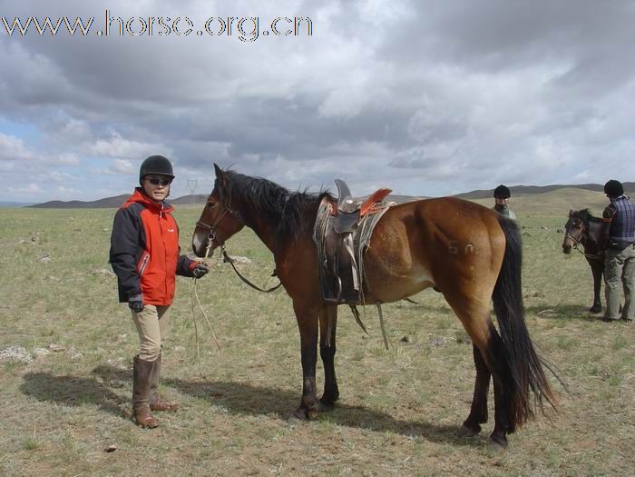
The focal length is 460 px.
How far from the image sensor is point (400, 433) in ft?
14.6

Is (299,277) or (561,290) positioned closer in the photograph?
(299,277)

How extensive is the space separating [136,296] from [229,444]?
1603 millimetres

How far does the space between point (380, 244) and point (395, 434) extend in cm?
182

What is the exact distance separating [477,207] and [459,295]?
860 mm

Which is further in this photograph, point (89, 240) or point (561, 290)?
point (89, 240)

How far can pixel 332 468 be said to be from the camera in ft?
12.5

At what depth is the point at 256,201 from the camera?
509 centimetres

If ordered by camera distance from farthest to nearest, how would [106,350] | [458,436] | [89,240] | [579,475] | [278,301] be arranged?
[89,240]
[278,301]
[106,350]
[458,436]
[579,475]

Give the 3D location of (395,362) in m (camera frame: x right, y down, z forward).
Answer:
(1.07, 1.70, 6.37)

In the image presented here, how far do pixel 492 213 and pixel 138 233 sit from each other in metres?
3.36

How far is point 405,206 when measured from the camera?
451 centimetres

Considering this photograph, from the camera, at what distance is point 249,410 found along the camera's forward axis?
5.00m

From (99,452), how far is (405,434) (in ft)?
9.15

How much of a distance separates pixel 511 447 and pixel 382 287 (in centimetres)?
179

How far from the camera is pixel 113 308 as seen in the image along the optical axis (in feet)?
30.2

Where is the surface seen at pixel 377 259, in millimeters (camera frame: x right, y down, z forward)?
(576, 199, 4418)

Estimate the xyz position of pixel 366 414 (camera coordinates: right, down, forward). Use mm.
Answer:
(523, 1863, 4898)

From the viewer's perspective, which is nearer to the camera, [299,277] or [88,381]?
[299,277]

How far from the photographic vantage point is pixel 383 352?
22.1 ft

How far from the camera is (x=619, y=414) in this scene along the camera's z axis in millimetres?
4684

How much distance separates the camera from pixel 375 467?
3.83 metres

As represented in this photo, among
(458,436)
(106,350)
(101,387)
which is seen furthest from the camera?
(106,350)
